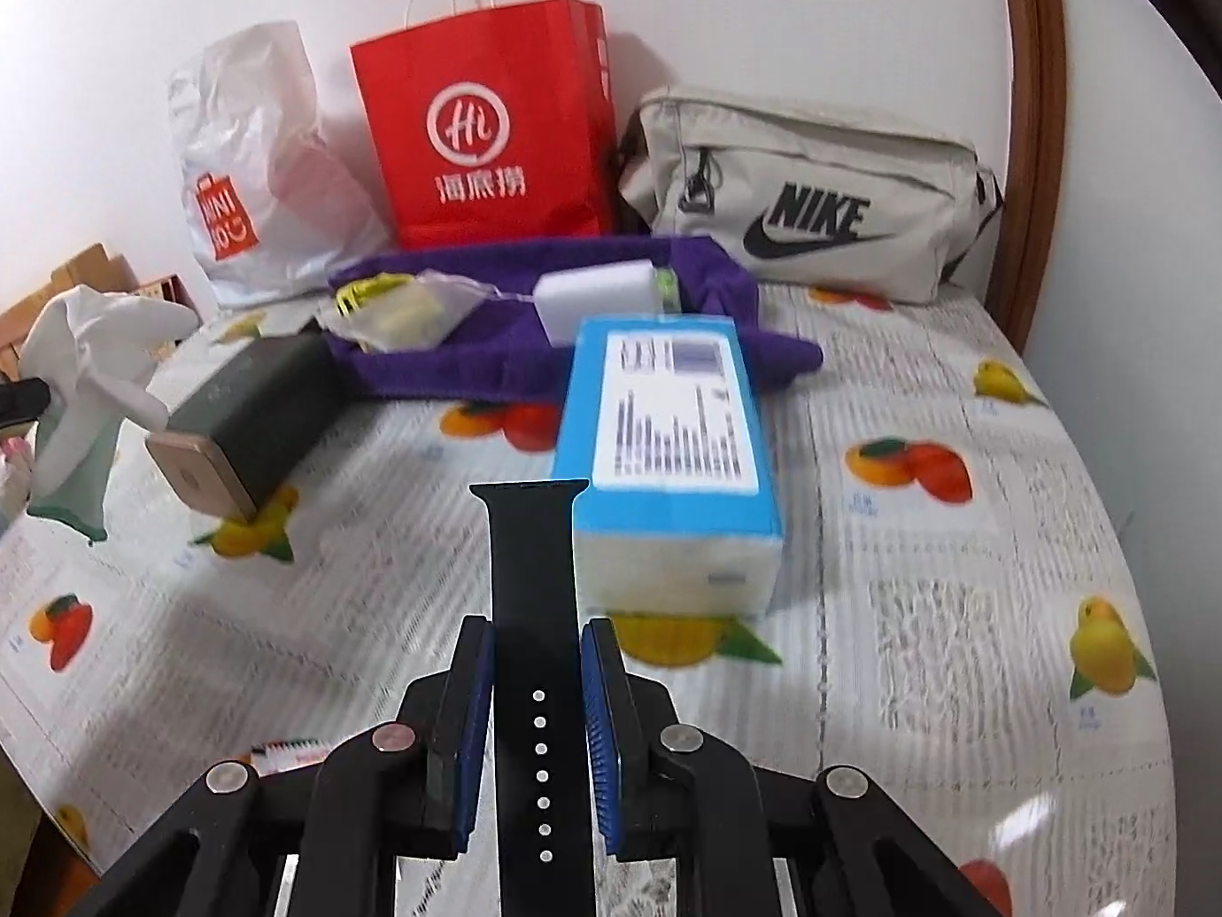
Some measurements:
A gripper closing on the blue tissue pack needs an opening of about 86 mm.
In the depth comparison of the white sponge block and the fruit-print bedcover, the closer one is the fruit-print bedcover.
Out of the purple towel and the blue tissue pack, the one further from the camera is the purple towel.
